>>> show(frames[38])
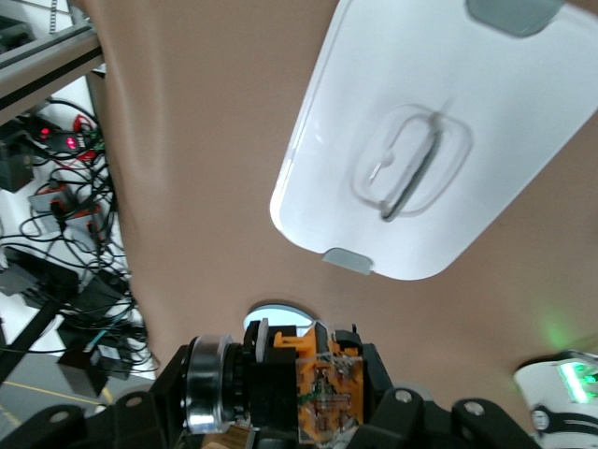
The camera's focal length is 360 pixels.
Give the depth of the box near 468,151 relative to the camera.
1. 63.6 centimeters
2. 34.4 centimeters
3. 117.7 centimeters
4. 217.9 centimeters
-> 2. 34.4 centimeters
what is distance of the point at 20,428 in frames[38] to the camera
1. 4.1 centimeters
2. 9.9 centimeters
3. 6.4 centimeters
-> 2. 9.9 centimeters
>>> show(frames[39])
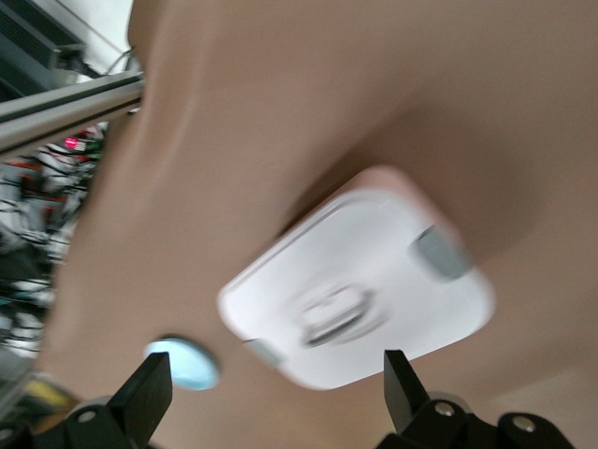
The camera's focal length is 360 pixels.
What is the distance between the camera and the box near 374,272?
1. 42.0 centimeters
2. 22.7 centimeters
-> 1. 42.0 centimeters
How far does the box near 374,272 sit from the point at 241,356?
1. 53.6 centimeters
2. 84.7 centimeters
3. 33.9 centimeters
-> 1. 53.6 centimeters
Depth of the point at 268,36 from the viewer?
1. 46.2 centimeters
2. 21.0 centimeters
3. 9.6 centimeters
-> 1. 46.2 centimeters
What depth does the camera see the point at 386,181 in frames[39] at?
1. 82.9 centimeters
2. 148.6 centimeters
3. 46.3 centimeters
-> 3. 46.3 centimeters
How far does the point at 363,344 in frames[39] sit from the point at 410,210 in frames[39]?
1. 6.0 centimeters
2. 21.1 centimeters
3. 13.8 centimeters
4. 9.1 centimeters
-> 2. 21.1 centimeters
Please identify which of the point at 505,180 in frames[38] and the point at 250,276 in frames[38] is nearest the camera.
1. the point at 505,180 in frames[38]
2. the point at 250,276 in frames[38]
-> 1. the point at 505,180 in frames[38]
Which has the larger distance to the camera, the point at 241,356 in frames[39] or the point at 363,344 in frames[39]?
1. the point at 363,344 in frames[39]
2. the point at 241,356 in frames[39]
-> 2. the point at 241,356 in frames[39]
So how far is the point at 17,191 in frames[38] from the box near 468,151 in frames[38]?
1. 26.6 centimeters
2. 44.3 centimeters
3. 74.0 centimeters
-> 3. 74.0 centimeters
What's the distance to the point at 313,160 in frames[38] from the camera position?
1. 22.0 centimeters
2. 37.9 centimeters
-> 2. 37.9 centimeters
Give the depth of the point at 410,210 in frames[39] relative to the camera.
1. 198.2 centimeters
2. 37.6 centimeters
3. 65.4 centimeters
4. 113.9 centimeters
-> 2. 37.6 centimeters
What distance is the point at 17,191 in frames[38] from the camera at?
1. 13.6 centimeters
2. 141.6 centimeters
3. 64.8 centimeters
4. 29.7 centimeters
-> 3. 64.8 centimeters
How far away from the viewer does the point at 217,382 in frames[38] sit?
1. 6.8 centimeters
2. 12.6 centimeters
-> 2. 12.6 centimeters
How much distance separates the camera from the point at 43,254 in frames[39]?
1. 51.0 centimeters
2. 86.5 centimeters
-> 2. 86.5 centimeters
